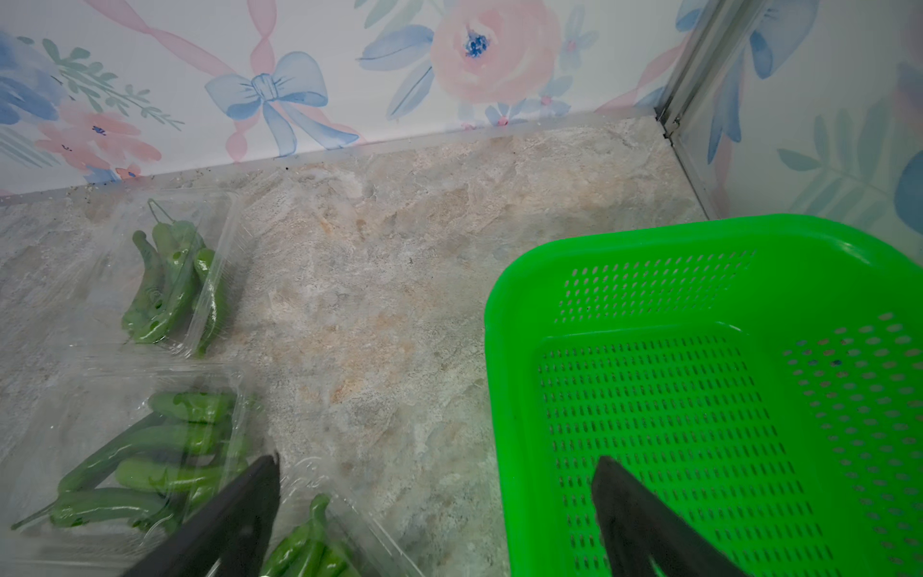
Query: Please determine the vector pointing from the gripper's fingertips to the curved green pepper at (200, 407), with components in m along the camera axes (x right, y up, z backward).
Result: (-0.203, -0.043, -0.177)
